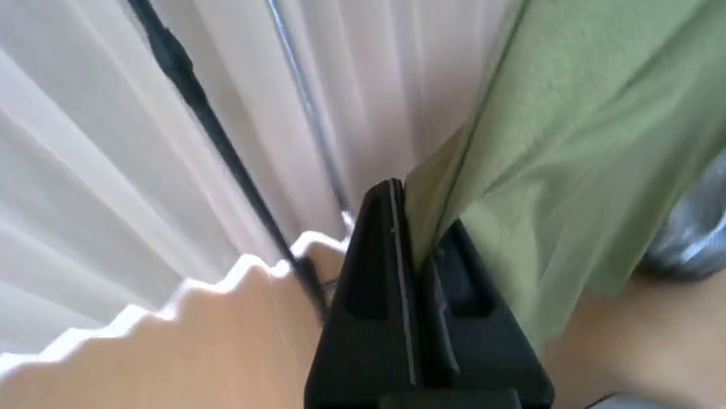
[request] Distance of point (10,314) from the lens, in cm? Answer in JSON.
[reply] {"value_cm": 104.2}
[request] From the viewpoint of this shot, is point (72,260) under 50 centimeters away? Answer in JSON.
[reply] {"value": false}
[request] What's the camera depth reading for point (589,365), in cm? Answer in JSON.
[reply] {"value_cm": 94.0}
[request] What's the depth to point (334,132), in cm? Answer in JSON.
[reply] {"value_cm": 93.1}
